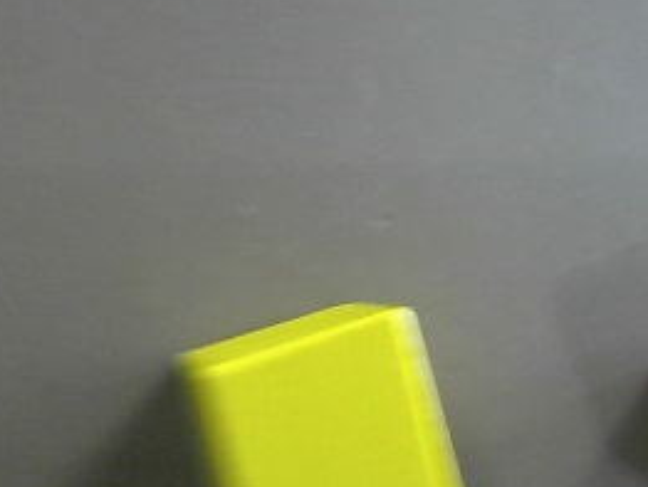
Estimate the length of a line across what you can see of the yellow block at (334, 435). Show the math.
Real size ≈ 5.3 cm
Edges: (213, 469), (437, 407)
Apparent size = √((437 − 213)² + (469 − 407)²) = 232 px
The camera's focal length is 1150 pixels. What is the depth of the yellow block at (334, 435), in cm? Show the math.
Depth = focal length × real size / apparent size = 1150 × 5.3 / 232 = 26.3 cm
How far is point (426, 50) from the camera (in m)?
0.318
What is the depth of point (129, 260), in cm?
30.0
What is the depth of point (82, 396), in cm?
29.6
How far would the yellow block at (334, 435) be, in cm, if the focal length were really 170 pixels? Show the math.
Depth = focal length × real size / apparent size = 170 × 5.3 / 232 = 3.9 cm
